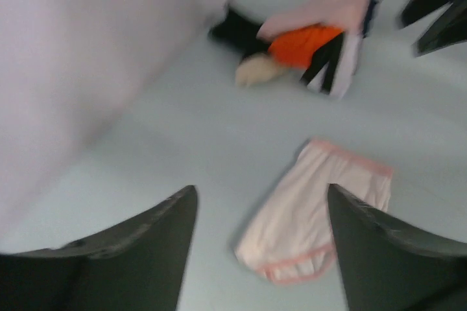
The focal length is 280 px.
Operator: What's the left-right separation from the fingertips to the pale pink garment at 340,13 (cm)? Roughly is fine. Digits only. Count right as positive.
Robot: 13
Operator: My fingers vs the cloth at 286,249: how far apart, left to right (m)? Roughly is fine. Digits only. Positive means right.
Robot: 0.03
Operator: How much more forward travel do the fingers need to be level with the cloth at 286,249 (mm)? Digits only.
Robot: 68
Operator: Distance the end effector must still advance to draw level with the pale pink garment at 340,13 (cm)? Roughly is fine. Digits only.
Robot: 40
